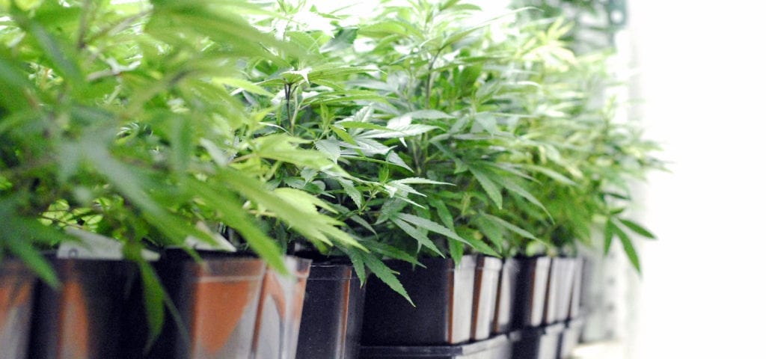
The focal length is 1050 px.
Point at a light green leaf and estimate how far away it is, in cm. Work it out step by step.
Pixel: (431, 226)
Edges: (398, 214), (467, 241)
Size in the image = sqrt((467 - 398)**2 + (241 - 214)**2) = 74 px
Actual size ~ 9.0 cm
Depth = focal length * actual size / size in the image = 1050 * 9.0 / 74 = 127.7 cm
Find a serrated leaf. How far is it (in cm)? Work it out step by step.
Pixel: (152, 303)
Edges: (139, 256), (153, 345)
Size in the image = sqrt((153 - 139)**2 + (345 - 256)**2) = 90 px
Actual size ~ 8.2 cm
Depth = focal length * actual size / size in the image = 1050 * 8.2 / 90 = 95.7 cm
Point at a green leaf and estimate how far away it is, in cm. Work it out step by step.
Pixel: (239, 221)
Edges: (190, 179), (286, 268)
Size in the image = sqrt((286 - 190)**2 + (268 - 179)**2) = 131 px
Actual size ~ 11.4 cm
Depth = focal length * actual size / size in the image = 1050 * 11.4 / 131 = 91.4 cm
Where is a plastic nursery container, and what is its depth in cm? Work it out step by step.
Pixel: (429, 300)
Edges: (362, 327), (473, 285)
Size in the image = sqrt((473 - 362)**2 + (327 - 285)**2) = 119 px
Actual size ~ 16.8 cm
Depth = focal length * actual size / size in the image = 1050 * 16.8 / 119 = 148.2 cm
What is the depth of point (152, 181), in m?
0.897
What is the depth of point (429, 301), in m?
1.495
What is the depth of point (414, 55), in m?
1.466
